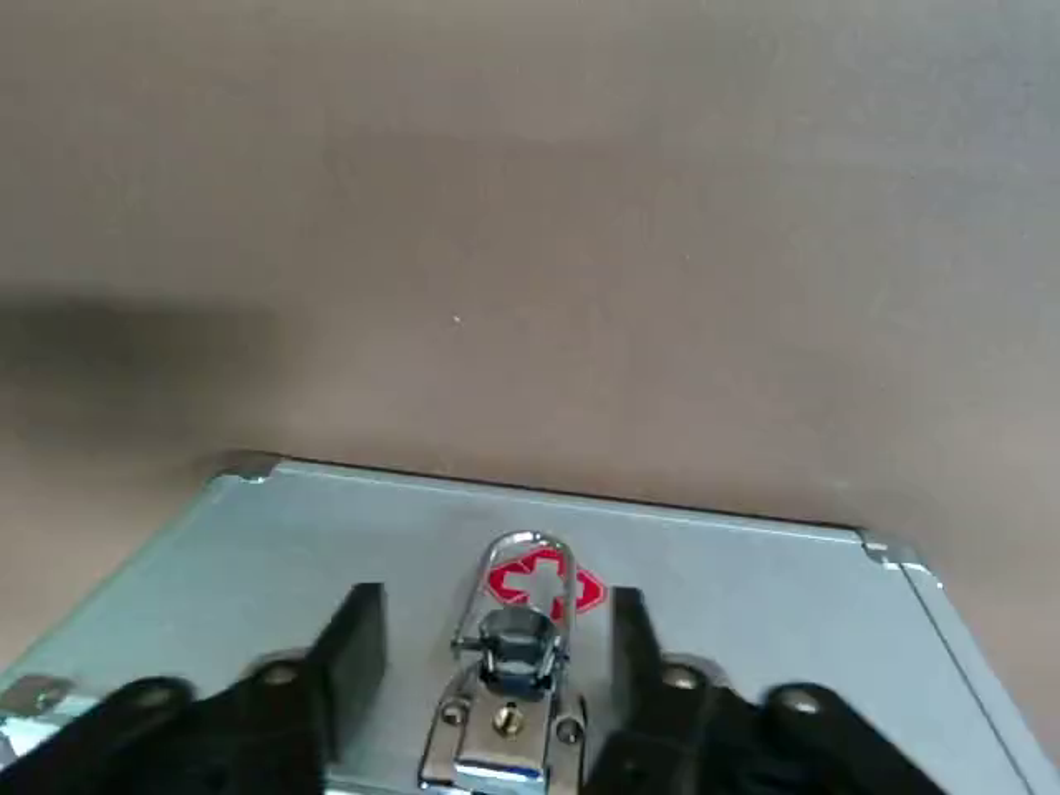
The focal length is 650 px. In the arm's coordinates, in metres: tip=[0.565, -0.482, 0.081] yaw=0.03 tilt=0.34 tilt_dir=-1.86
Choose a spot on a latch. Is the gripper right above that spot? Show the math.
Latch: pixel (514, 638)
Where the gripper would land: (498, 615)
Offset right in the picture: about 0.006 m
Offset up in the picture: about 0.009 m, after correcting for the viewing angle (in raw pixels, the point is below the landing spot)
Picture right, in the arm's axes = (cos(yaw), sin(yaw)) = (cos(0.03), sin(0.03)) = (1.000, 0.030)
Picture up, in the arm's axes = (-sin(yaw), cos(yaw)) = (-0.030, 1.000)
Move = offset right * picture right + offset up * picture up = 0.006 * (1.000, 0.030) + 0.009 * (-0.030, 1.000) = (0.006, 0.009) m
New position = tip + move = (0.565, -0.482) + (0.006, 0.009) = (0.571, -0.473) m
Length of the move = sqrt(0.006^2 + 0.009^2) = 0.011 m
Lined up (within 0.02 m)? 0.011 < 0.02, so yes
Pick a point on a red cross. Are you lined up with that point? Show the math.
Red cross: pixel (542, 585)
Where the gripper would land: (498, 615)
Offset right in the picture: about 0.008 m
Offset up in the picture: about -0.007 m, after correcting for the viewing angle (in raw pixels, the point is above the landing spot)
Picture right, in the arm's axes = (cos(yaw), sin(yaw)) = (cos(0.03), sin(0.03)) = (1.000, 0.030)
Picture up, in the arm's axes = (-sin(yaw), cos(yaw)) = (-0.030, 1.000)
Move = offset right * picture right + offset up * picture up = 0.008 * (1.000, 0.030) + (-0.007) * (-0.030, 1.000) = (0.008, -0.007) m
New position = tip + move = (0.565, -0.482) + (0.008, -0.007) = (0.573, -0.489) m
Length of the move = sqrt(0.008^2 + (-0.007)^2) = 0.011 m
Lined up (within 0.02 m)? 0.011 < 0.02, so yes
